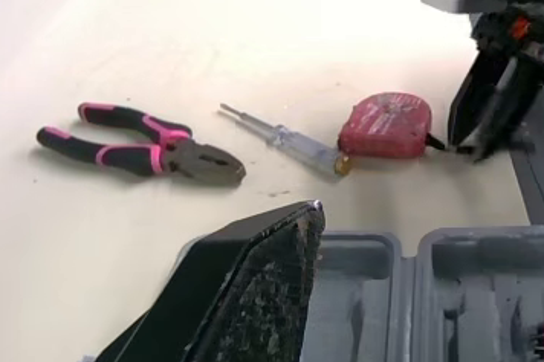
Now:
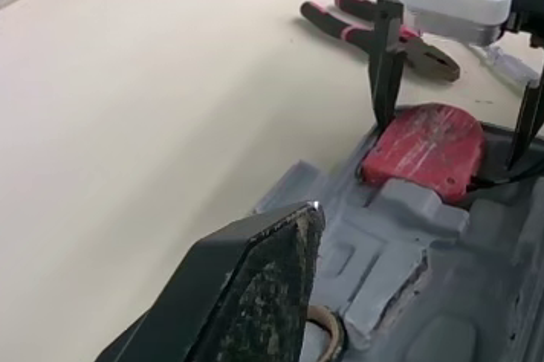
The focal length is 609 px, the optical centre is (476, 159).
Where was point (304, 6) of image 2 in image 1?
[41, 134]
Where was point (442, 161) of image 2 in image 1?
hidden
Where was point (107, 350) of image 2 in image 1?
on the gripper
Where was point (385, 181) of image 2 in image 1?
hidden
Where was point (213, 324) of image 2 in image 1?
on the gripper
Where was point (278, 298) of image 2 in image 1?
on the gripper
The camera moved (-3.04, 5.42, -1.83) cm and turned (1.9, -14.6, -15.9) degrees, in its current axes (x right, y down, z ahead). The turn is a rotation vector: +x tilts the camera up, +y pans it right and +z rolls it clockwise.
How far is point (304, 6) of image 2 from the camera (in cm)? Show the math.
Match in image 1: (41, 134)
Lens distortion: too large to triangulate
Depth by eye: about 47.8 cm
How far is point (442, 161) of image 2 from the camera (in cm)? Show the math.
Match in image 1: hidden, so can't triangulate
Depth by eye: about 32.1 cm
